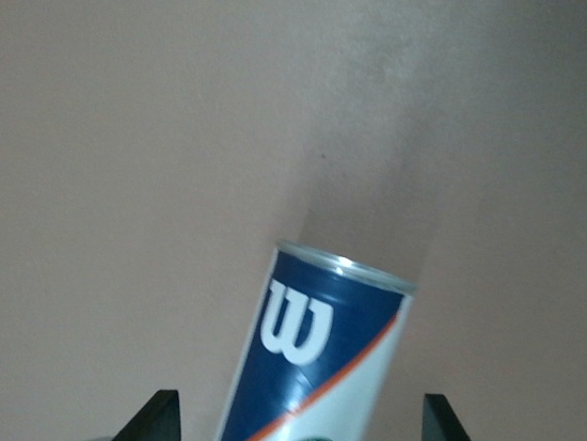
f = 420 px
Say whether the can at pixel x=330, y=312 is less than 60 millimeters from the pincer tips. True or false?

True.

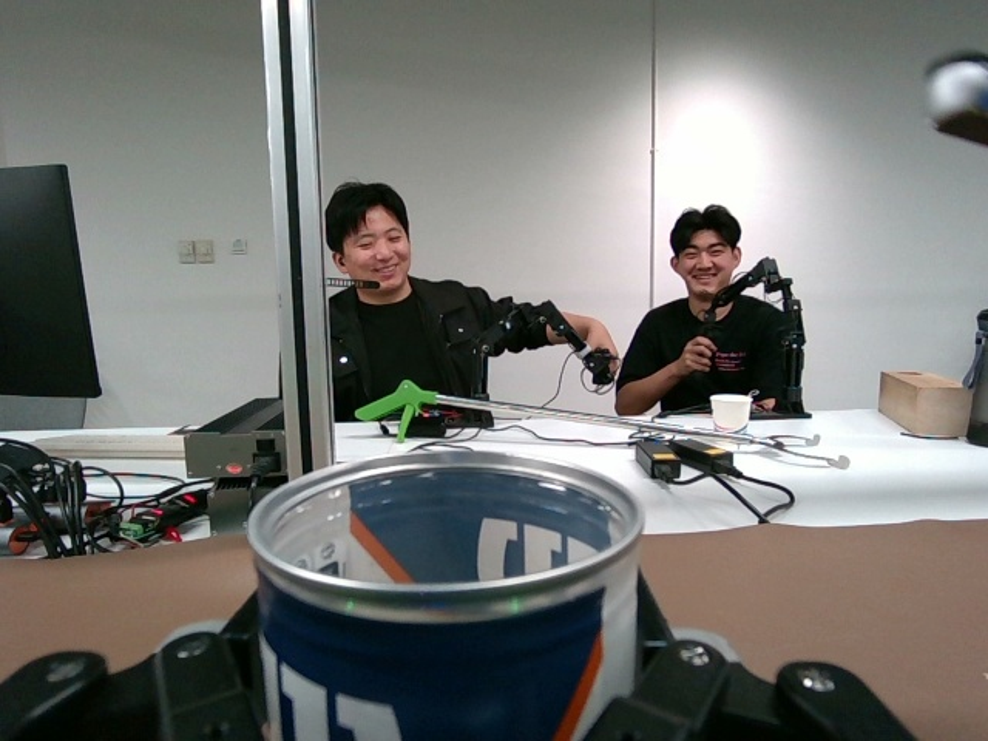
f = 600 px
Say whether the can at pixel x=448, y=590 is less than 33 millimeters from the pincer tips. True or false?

False.

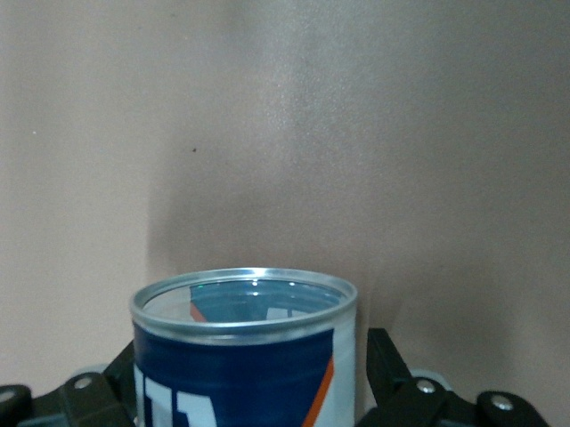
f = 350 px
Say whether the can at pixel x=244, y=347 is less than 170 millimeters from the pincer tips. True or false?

True.

